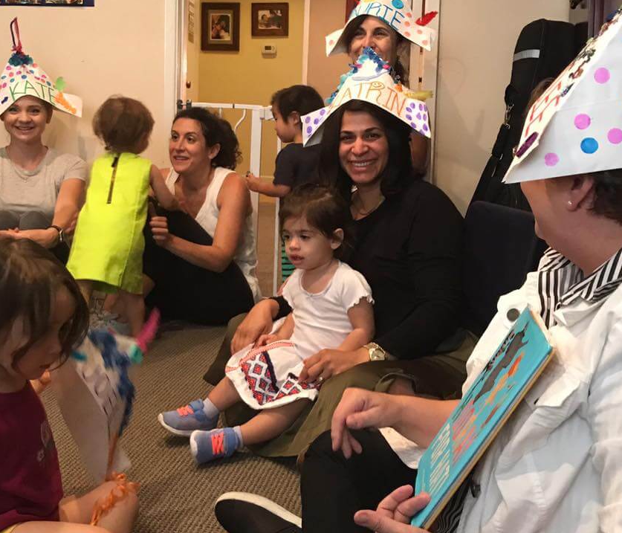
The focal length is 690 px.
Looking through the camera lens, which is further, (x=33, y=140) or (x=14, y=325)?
(x=33, y=140)

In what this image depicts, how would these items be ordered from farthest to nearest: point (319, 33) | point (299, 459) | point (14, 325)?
point (319, 33), point (299, 459), point (14, 325)

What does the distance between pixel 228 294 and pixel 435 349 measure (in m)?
1.40

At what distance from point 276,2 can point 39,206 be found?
3998 millimetres

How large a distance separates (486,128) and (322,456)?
2222 millimetres

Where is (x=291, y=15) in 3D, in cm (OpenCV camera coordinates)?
(-18, -229, 629)

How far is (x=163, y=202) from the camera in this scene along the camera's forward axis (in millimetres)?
2726

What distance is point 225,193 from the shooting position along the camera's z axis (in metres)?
2.92

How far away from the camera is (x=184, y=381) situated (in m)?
2.42

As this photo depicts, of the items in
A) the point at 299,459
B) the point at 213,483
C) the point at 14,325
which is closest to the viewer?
the point at 14,325

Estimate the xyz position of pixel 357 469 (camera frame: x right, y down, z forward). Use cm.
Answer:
(8, 35, 117)

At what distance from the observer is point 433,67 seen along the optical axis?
3.08m

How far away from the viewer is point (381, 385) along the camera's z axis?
5.07 feet

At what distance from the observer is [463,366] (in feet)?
5.53

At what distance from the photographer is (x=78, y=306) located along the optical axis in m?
1.17

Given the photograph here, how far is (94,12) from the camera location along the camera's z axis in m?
3.37

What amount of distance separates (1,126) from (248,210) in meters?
1.45

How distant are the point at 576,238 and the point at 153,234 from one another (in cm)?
206

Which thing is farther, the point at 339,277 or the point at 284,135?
the point at 284,135

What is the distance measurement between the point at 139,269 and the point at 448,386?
4.98 feet

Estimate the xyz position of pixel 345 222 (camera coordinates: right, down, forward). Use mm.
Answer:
(96, -121, 1895)

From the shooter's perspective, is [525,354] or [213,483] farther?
[213,483]

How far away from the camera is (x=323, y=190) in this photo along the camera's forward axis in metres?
1.90
